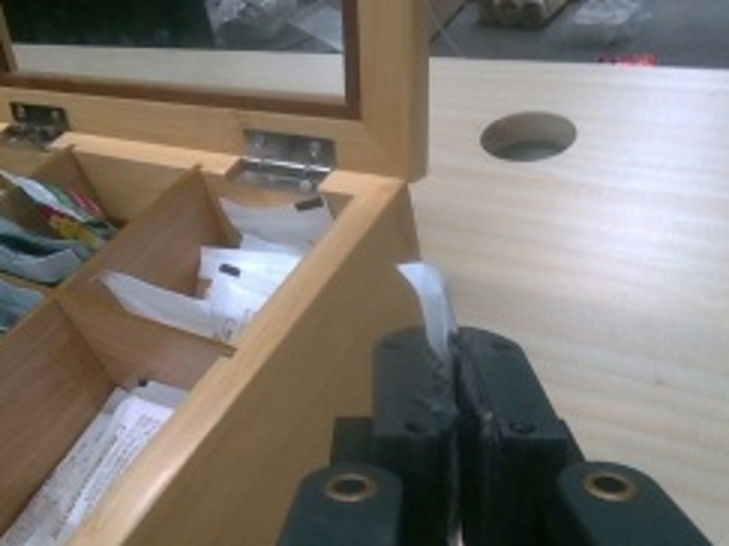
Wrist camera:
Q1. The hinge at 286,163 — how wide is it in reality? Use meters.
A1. 0.018

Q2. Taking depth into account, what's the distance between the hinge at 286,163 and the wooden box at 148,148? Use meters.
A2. 0.063

